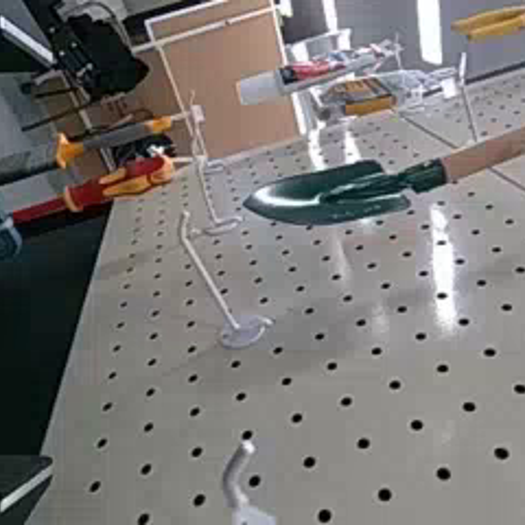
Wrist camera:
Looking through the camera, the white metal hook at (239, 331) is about 13.0 inches away.
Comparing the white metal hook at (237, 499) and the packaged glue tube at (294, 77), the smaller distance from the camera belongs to the white metal hook.
